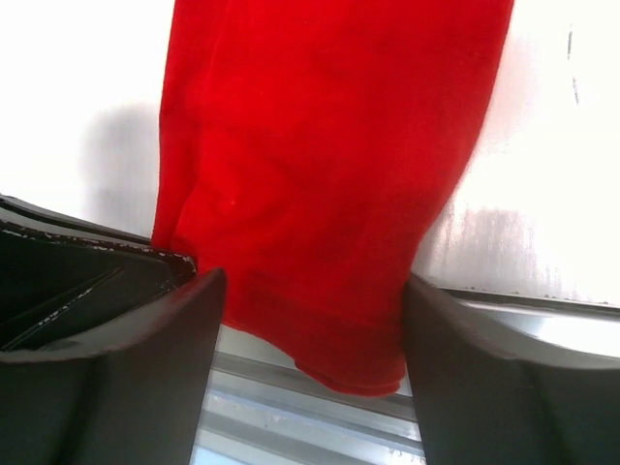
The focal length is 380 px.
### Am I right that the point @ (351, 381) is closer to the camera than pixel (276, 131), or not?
yep

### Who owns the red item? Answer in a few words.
Can't tell from the photo.

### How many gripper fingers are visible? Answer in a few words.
Two fingers.

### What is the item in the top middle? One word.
Fabric

